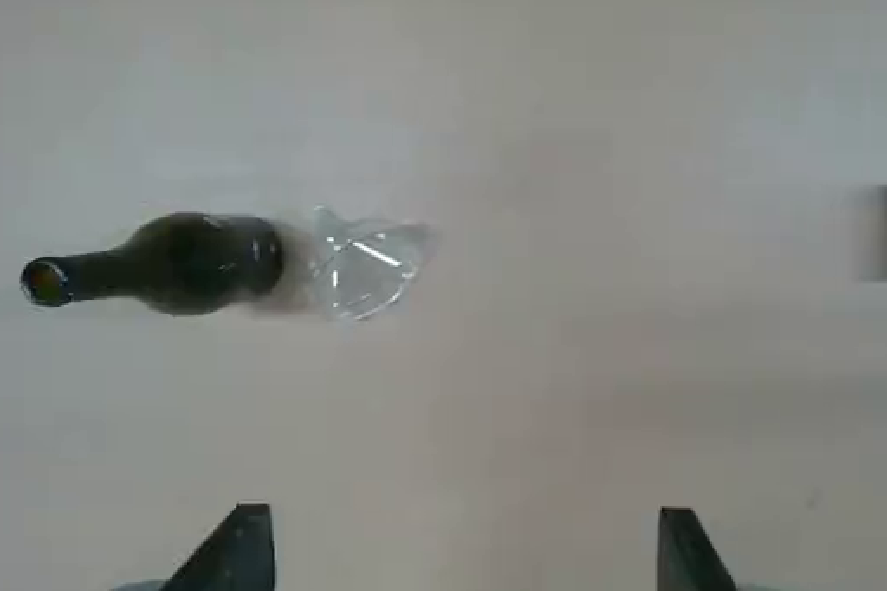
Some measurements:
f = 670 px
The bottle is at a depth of 0.51 m.
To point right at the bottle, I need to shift 0.24 m left and 0.03 m up.
